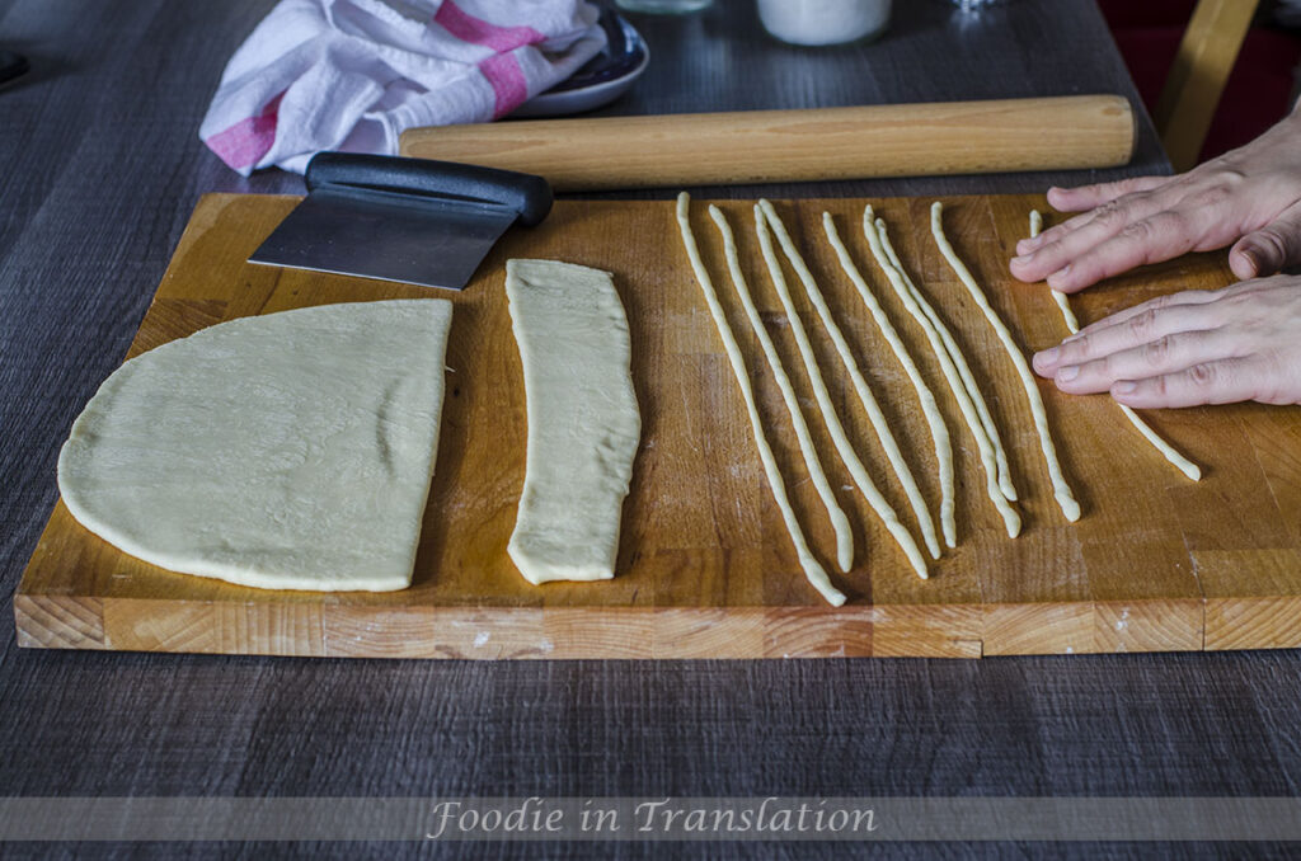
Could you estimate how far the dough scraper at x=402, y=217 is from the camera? 92.5 cm.
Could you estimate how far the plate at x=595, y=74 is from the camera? 106.9 cm.
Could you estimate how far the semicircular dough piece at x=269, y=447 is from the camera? 77.5 cm.
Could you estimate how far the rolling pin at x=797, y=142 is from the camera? 97.4 cm.
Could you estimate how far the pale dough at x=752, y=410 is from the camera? 80.7 cm.
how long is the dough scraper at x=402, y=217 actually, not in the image 14.9 cm.
